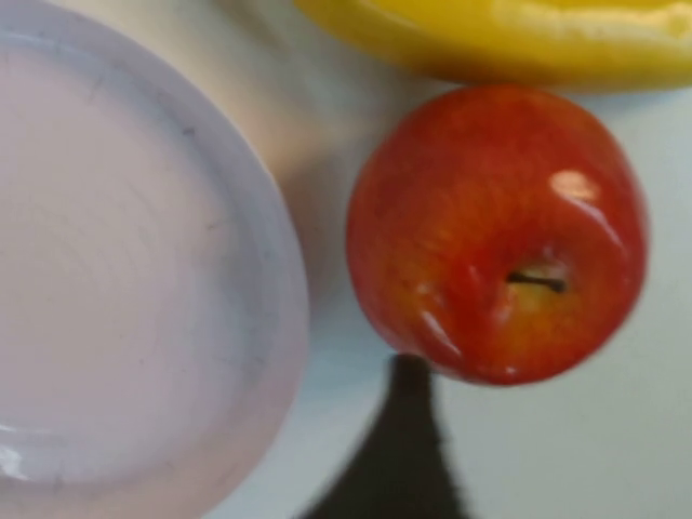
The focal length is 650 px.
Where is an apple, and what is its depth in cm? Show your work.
Location: (498, 240)
Endpoints: (347, 235), (647, 235)
Span in the image = 647 - 347 = 300 px
Real span ~ 7.4 cm
Depth = focal length * real span / span in the image = 650 * 7.4 / 300 = 16.0 cm
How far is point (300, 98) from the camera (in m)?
0.207
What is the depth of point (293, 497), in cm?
25.5
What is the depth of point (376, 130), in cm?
21.1
